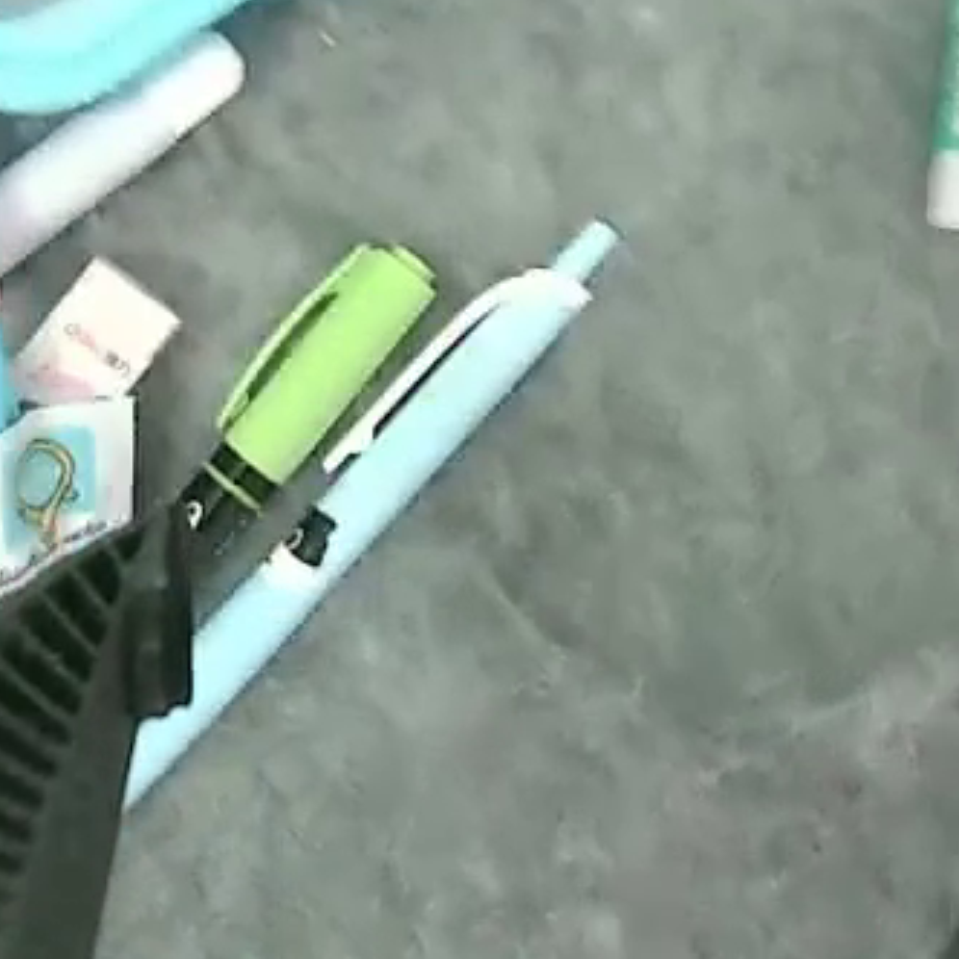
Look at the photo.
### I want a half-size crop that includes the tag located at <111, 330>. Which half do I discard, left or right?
Right.

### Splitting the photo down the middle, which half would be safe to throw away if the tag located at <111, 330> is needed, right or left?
Right.

